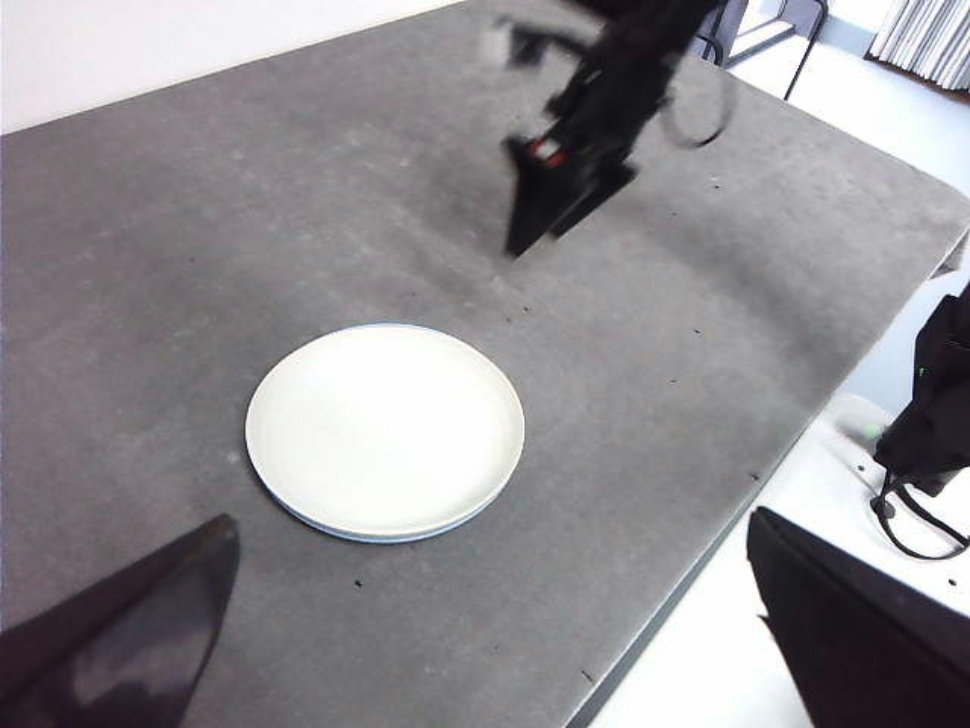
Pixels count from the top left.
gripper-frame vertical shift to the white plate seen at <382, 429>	6.4 in down
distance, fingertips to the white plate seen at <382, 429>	16.5 in
